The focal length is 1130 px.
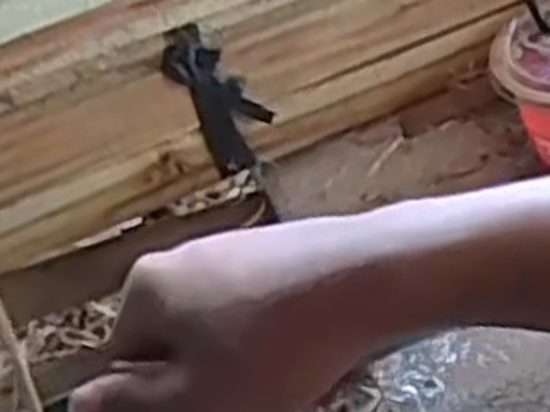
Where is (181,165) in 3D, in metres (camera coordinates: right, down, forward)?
(-0.059, -0.026, 0.748)

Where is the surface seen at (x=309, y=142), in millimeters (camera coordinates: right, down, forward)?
(24, -44, 779)

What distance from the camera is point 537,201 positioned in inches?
14.83

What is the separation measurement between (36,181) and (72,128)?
0.040 meters

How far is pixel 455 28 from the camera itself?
0.760 meters

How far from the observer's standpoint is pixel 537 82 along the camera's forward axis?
2.104ft

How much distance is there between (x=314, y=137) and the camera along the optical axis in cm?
77.8

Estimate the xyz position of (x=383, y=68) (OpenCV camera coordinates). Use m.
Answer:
(0.074, -0.093, 0.762)

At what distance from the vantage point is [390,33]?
751 mm

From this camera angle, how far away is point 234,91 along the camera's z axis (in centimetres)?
72.7

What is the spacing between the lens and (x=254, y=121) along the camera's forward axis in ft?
2.459

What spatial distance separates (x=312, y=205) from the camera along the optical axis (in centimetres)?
76.8

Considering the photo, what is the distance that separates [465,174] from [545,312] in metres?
0.376

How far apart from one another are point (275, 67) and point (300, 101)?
30 mm

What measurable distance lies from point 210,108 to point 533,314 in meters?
0.376

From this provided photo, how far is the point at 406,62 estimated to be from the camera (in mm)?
766
